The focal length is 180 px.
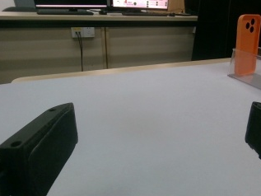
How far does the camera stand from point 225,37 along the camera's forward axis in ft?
4.68

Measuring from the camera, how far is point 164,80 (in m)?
0.44

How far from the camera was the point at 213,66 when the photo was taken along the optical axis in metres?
0.55

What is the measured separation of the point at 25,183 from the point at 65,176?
0.509 ft

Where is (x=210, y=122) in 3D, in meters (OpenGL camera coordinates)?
(0.131, -0.040, -0.283)

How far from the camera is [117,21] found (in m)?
1.45

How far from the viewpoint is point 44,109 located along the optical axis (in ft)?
1.06

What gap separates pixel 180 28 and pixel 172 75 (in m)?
1.45

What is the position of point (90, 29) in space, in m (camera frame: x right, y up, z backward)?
(-0.309, 0.532, -1.406)

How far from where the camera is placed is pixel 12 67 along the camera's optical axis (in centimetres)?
135.2

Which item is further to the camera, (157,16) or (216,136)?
(157,16)

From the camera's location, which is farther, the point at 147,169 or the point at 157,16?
the point at 157,16

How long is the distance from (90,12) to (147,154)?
1690 mm

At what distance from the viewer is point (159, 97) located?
1.179 feet

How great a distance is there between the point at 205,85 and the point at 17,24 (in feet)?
4.37

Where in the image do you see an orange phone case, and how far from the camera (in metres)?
[248,44], 0.449 metres

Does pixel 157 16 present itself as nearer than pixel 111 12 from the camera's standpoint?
Yes

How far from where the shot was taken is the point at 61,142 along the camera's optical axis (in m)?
0.08
